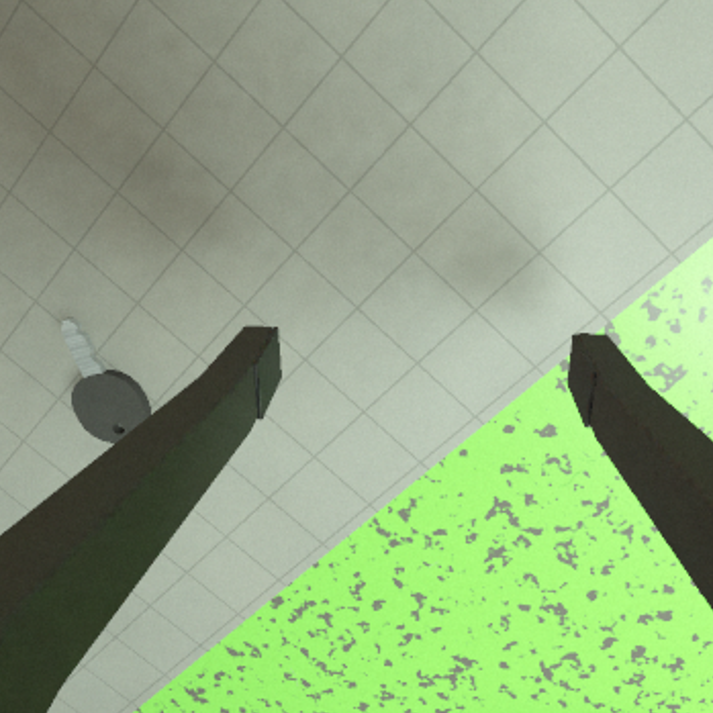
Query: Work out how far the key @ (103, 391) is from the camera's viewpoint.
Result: The key @ (103, 391) is at a depth of 19.6 cm.
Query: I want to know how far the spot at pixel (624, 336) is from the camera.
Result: The distance from the camera to the spot at pixel (624, 336) is 15.5 cm.
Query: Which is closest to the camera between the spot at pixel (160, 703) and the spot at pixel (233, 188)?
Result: Comparing the spot at pixel (160, 703) and the spot at pixel (233, 188), the smaller distance from the camera belongs to the spot at pixel (233, 188).
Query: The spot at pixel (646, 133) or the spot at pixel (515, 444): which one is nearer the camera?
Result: Between the spot at pixel (646, 133) and the spot at pixel (515, 444), the lens is nearest to the spot at pixel (646, 133).
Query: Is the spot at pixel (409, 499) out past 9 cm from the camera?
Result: yep
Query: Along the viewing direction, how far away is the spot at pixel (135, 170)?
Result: From the viewpoint of this photo, the spot at pixel (135, 170) is 16.5 cm away.
